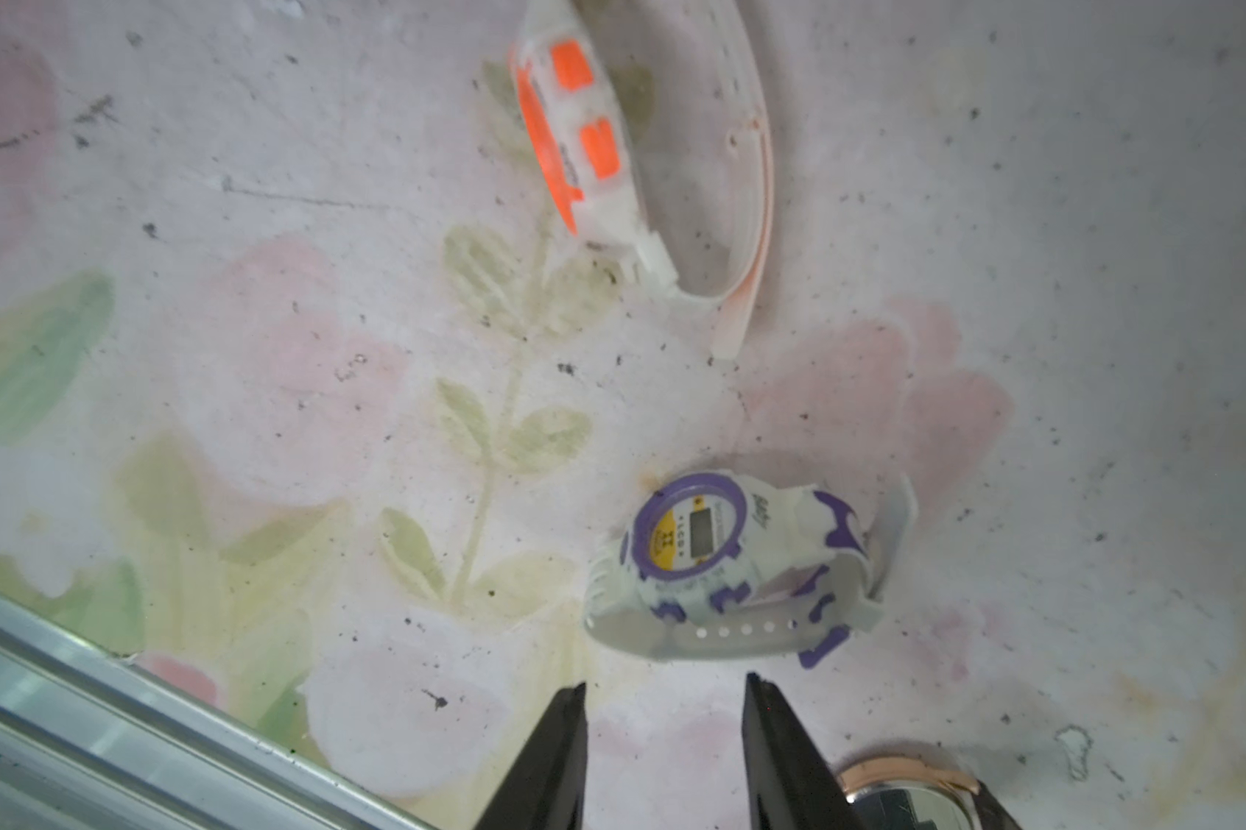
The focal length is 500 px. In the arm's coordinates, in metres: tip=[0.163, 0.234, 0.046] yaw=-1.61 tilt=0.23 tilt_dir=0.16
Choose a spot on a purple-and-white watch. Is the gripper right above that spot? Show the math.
Purple-and-white watch: pixel (690, 535)
Going straight down, the gripper lands at: (669, 603)
Offset right in the picture ≈ 0.005 m
Offset up in the picture ≈ 0.027 m
Picture right, in the arm's axes = (cos(yaw), sin(yaw)) = (cos(-1.61), sin(-1.61)) = (-0.039, -0.999)
Picture up, in the arm's axes = (-sin(yaw), cos(yaw)) = (0.999, -0.039)
Move = offset right × picture right + offset up × picture up = 0.005 × (-0.039, -0.999) + 0.027 × (0.999, -0.039) = (0.027, -0.006) m
Target = tip + move = (0.163, 0.234) + (0.027, -0.006) = (0.190, 0.228) m
Distance to move = √(0.027² + (-0.006)²) = 0.028 m
Lined up (within 0.02 m)? 0.028 ≥ 0.02, so no
